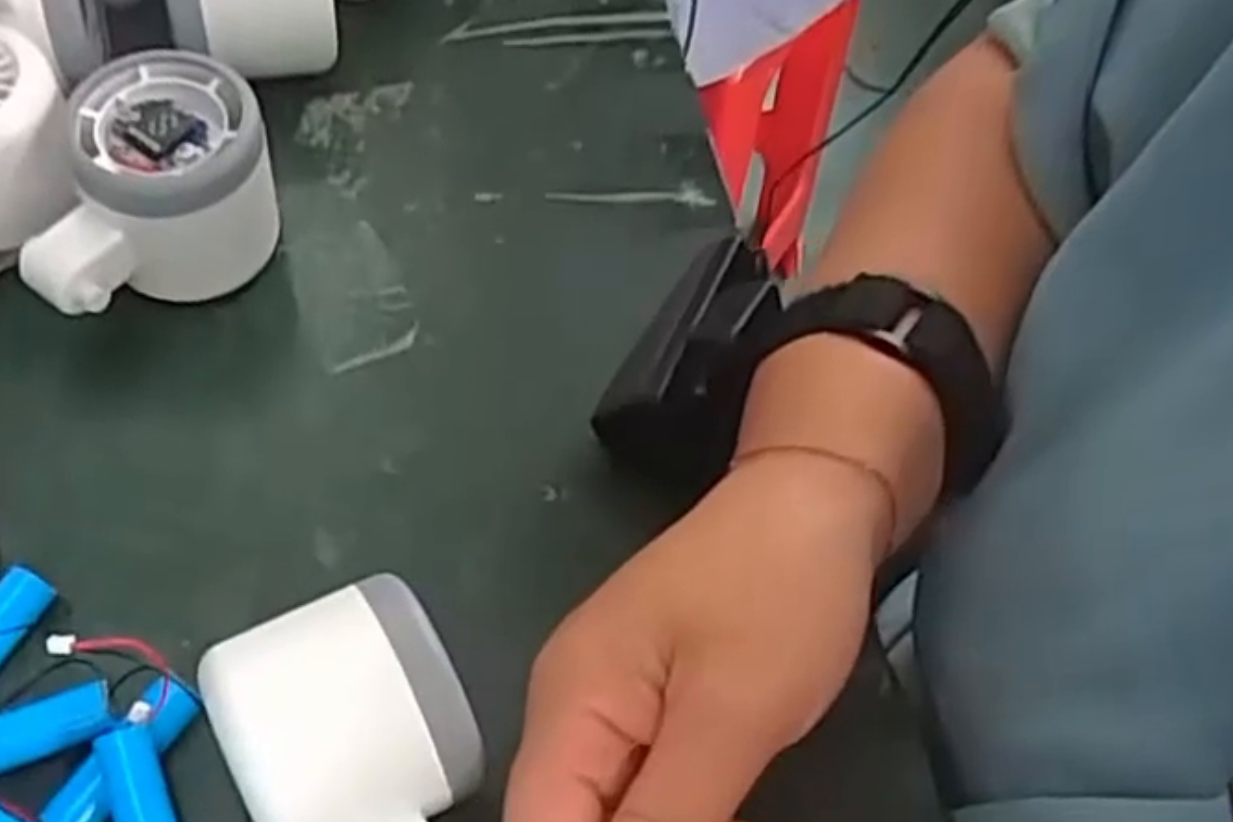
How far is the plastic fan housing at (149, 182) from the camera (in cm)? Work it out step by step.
Endpoints: (158, 49), (158, 301)
Real size: about 7.8 cm
Size in pixels = 301 - 49 = 252 px
Focal length: about 1140 px
Distance from the camera = focal length * real size / size in pixels = 1140 * 7.8 / 252 = 35.3 cm
